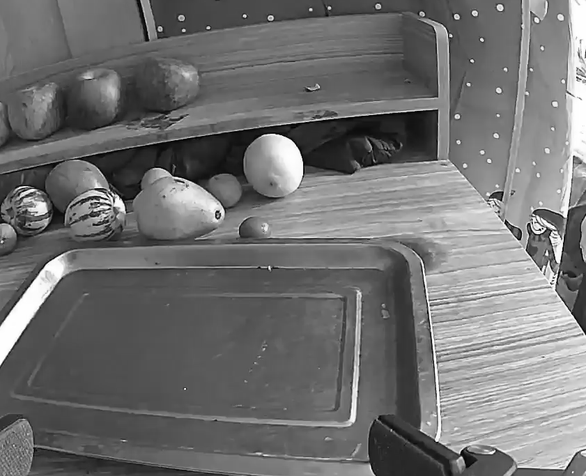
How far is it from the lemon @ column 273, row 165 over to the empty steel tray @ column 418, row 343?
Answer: 22.3 centimeters
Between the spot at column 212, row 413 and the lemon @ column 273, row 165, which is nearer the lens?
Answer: the spot at column 212, row 413
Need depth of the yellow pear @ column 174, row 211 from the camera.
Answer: 40.1 centimeters
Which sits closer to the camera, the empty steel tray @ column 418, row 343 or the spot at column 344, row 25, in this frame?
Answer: the empty steel tray @ column 418, row 343
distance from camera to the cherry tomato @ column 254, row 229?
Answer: 41.4 centimeters
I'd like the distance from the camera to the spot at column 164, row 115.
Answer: 52.0 centimeters
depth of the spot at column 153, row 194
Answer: 40.5 centimeters
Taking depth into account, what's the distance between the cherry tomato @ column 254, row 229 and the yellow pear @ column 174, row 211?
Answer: 6.5 centimeters
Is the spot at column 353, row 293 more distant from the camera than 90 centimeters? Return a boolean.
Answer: false
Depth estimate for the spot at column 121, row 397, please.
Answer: 29.0 centimeters
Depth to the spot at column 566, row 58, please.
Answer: 51.2 centimeters
